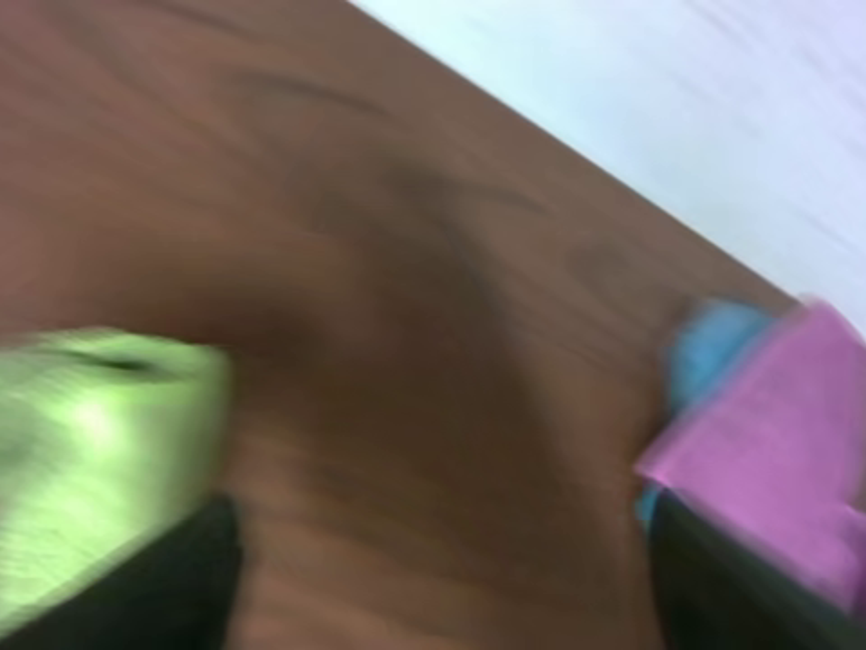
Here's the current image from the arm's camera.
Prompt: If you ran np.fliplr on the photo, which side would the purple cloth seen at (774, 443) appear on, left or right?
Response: left

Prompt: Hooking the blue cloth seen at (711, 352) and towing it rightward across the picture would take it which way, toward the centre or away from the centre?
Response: away from the centre

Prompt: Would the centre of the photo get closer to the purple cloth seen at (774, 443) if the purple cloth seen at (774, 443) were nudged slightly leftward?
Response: yes

